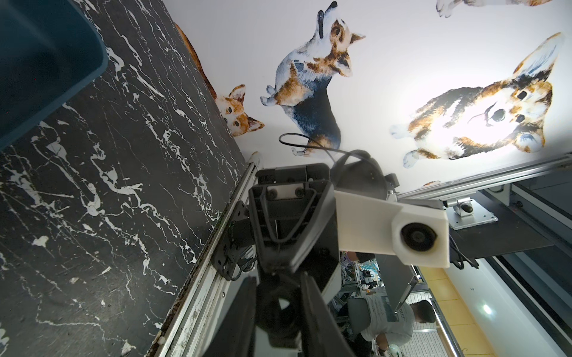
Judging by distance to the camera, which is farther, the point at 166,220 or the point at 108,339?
the point at 166,220

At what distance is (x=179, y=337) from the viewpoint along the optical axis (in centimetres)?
30.8

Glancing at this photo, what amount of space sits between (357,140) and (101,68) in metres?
0.615

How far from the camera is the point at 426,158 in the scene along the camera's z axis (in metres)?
0.636

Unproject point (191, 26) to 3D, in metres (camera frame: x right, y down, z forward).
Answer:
(-0.242, -0.382, 0.549)

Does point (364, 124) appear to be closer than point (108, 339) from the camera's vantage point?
No

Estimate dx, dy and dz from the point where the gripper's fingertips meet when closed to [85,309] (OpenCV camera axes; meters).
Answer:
(-0.215, 0.090, 0.125)

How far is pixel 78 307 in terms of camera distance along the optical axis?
216 millimetres

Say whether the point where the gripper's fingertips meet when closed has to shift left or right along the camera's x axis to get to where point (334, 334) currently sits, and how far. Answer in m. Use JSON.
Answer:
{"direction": "right", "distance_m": 0.016}

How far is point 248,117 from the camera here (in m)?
0.657

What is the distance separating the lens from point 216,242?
441 millimetres

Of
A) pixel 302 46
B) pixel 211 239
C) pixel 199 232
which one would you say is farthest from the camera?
pixel 302 46

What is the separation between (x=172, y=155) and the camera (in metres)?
0.394

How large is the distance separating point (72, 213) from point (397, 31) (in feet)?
2.333

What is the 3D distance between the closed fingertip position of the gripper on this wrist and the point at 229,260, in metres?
0.390

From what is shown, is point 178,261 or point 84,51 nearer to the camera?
point 84,51

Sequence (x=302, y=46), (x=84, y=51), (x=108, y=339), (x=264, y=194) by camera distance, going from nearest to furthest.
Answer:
(x=264, y=194) → (x=108, y=339) → (x=84, y=51) → (x=302, y=46)

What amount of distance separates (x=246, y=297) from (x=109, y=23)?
1.593 feet

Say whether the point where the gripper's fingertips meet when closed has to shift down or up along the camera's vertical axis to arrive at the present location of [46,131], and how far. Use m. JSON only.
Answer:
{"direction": "up", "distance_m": 0.097}

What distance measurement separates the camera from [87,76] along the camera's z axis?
0.738ft

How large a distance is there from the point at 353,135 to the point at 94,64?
1.988ft

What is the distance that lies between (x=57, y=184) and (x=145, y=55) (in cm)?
29.3

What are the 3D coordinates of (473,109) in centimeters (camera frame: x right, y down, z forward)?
(53.7, -17.0, 55.3)

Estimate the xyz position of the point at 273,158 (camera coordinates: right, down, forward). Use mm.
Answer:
(-25, -53, 714)

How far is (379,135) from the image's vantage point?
2.054ft

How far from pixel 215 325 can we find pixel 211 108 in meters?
0.489

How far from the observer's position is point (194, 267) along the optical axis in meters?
0.370
